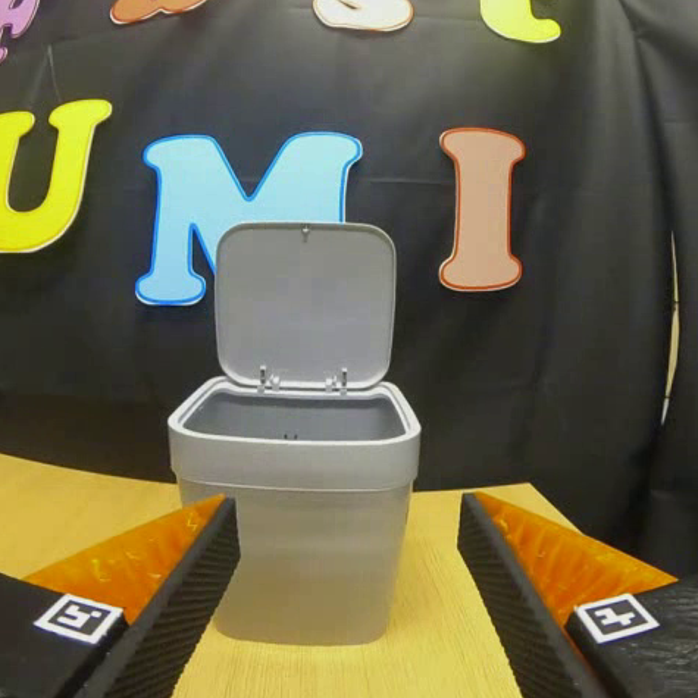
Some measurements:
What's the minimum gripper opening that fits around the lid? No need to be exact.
Just about 7 inches.
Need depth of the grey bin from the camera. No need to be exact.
Estimated at 19 inches.
